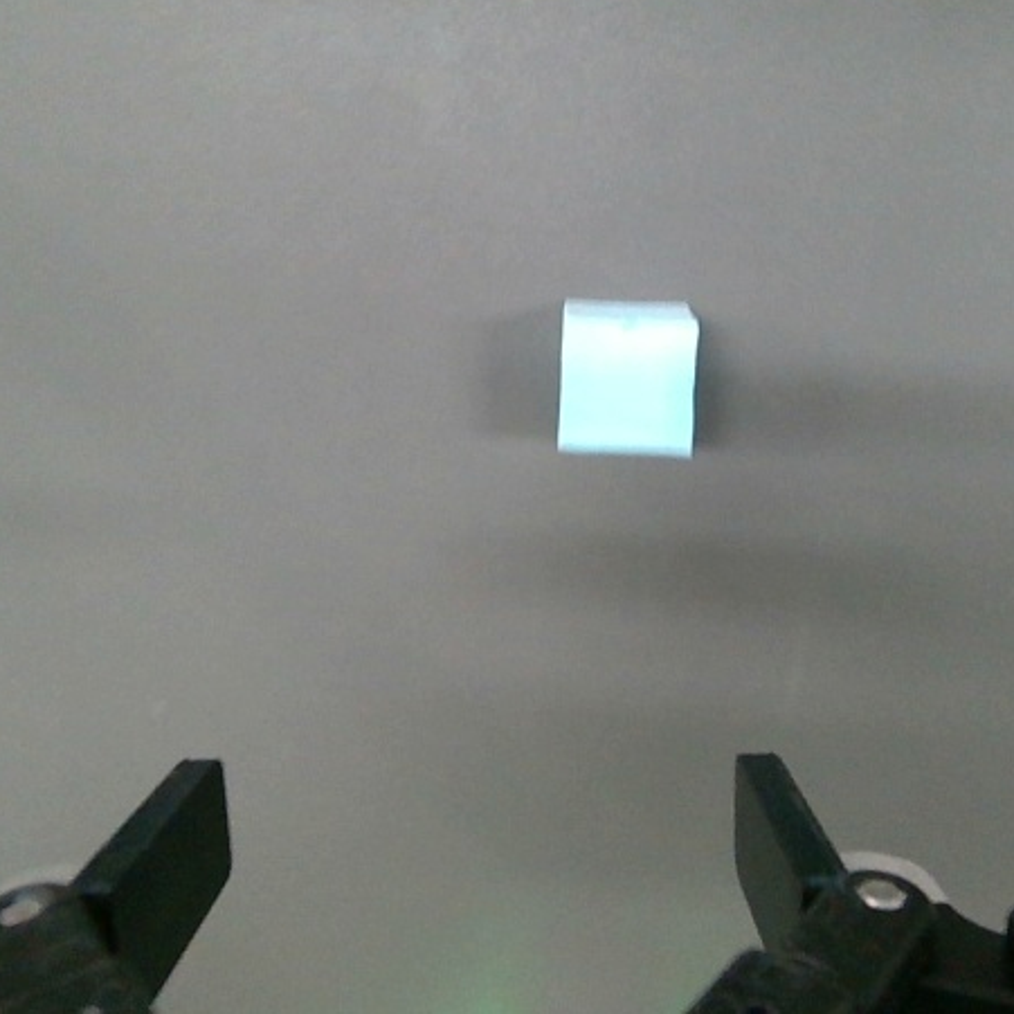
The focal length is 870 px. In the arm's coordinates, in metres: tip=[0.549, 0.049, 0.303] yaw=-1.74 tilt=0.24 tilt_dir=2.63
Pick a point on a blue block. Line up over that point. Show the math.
Blue block: at (630, 351)
Where the gripper would land: (565, 424)
Error right in the image: about 0.032 m
Error up in the image: about 0.047 m
Image right, in the arm's axes = (cos(yaw), sin(yaw)) = (cos(-1.74), sin(-1.74)) = (-0.168, -0.986)
Image up, in the arm's axes = (-sin(yaw), cos(yaw)) = (0.986, -0.168)
Move = error right * image right + error up * image up = 0.032 * (-0.168, -0.986) + 0.047 * (0.986, -0.168) = (0.041, -0.039) m
Target = tip + move = (0.549, 0.049) + (0.041, -0.039) = (0.590, 0.010) m
Distance to move = sqrt(0.041^2 + (-0.039)^2) = 0.057 m
Lined up to begin with (within 0.02 m)? 0.057 >= 0.02, so no
